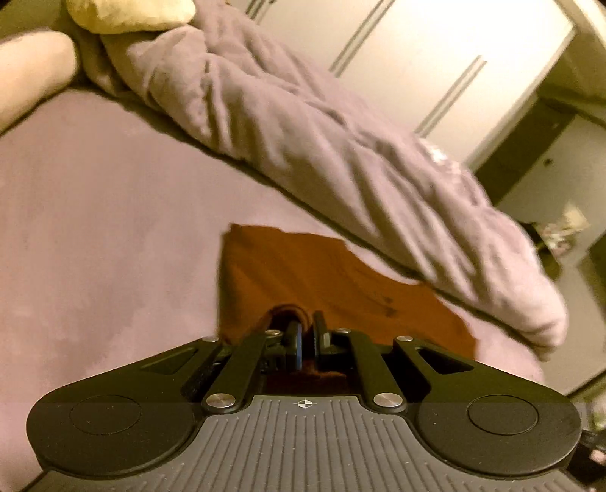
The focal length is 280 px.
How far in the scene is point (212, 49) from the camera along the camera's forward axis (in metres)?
0.539

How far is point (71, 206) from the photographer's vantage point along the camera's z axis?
24.3 cm

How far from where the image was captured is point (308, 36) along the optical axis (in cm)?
162.3

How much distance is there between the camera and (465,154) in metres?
1.935

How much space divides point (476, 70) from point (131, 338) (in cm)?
239.0

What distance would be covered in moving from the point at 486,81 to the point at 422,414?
2.386 m

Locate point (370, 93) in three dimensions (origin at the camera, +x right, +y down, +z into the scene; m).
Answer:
(0.490, -1.172, 1.833)

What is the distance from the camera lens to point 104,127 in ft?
1.134

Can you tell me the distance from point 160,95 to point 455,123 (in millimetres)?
2134

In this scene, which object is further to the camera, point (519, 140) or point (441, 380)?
point (519, 140)

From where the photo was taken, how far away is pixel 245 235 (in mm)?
325

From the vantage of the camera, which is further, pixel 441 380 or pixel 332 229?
pixel 332 229

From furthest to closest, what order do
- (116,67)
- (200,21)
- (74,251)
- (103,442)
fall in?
(200,21) > (116,67) > (74,251) > (103,442)

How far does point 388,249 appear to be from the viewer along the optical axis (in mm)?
489

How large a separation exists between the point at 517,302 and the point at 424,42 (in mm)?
1903

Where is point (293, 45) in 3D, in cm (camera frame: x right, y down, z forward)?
(-8.2, -151.1, 168.7)

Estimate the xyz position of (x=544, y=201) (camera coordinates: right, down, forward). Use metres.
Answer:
(2.406, -0.494, 2.043)

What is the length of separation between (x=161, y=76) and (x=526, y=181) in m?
3.474

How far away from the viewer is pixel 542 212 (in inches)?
79.84

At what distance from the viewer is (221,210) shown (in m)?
0.376

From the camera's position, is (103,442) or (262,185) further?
(262,185)

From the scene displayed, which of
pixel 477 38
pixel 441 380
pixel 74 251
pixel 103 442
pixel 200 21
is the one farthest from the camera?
pixel 477 38

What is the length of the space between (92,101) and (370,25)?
193.4 centimetres
